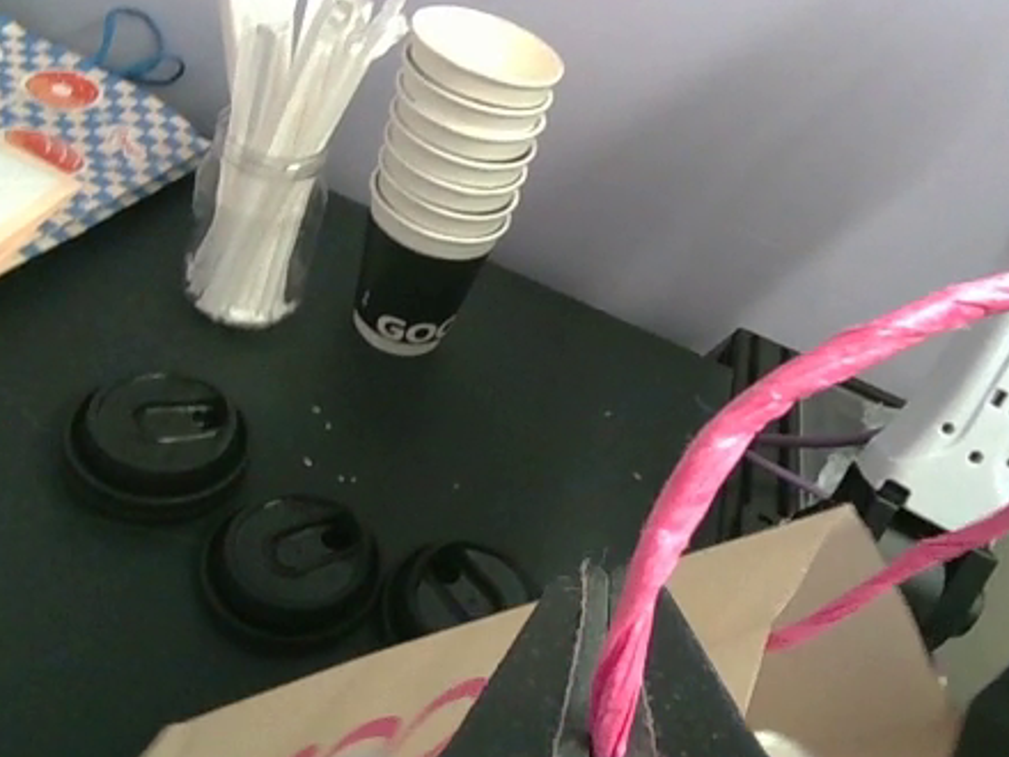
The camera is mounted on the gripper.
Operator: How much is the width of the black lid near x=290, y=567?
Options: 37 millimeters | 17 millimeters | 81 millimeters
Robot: 81 millimeters
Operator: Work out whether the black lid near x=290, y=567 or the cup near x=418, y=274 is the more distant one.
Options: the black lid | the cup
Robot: the cup
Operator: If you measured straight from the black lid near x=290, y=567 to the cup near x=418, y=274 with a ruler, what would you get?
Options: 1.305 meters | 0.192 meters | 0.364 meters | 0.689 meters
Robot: 0.192 meters
